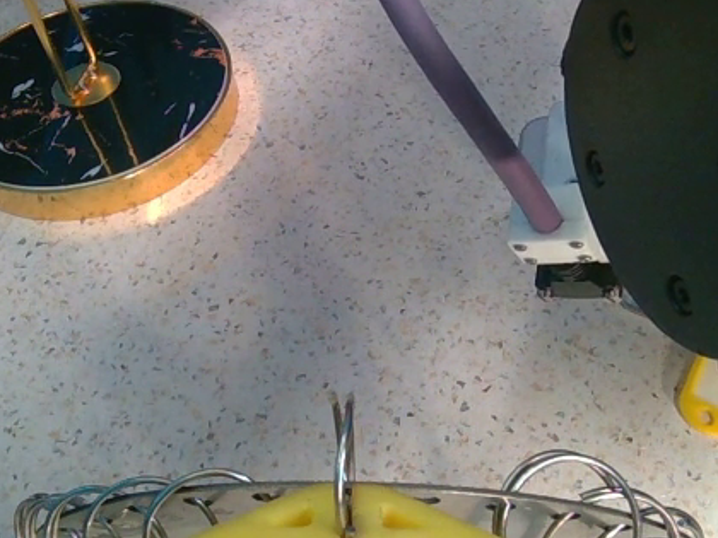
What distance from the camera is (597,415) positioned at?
25.2cm

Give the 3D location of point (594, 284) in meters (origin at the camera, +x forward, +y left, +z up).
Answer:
(0.191, -0.067, -0.004)

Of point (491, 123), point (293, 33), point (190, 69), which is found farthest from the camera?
point (293, 33)

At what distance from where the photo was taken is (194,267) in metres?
0.299

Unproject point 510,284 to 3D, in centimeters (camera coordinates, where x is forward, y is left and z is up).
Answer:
(28.9, -6.5, -0.7)

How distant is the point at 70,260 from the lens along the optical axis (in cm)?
30.4

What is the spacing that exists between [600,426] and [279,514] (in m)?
0.199

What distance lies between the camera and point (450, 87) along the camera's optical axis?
0.444 feet

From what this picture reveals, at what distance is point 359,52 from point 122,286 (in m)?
0.193

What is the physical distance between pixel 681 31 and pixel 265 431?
20.9cm

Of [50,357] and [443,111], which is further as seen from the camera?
[443,111]

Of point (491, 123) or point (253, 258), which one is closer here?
point (491, 123)

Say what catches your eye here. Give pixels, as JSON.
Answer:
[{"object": "keyring", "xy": [715, 397]}]

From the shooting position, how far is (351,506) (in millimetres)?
82

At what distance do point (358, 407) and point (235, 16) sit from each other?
0.272 m

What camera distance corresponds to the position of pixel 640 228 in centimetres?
10.4

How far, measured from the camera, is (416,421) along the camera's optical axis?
254 millimetres

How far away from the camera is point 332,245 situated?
304mm
